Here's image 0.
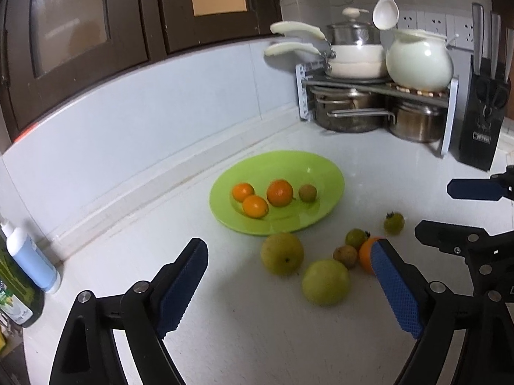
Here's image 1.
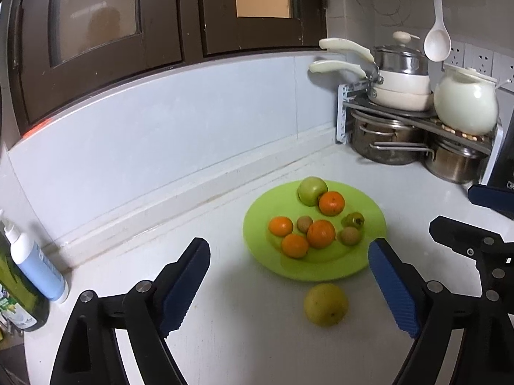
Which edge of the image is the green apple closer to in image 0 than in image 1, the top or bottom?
bottom
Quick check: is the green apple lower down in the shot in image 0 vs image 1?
yes
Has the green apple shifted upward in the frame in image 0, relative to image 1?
no
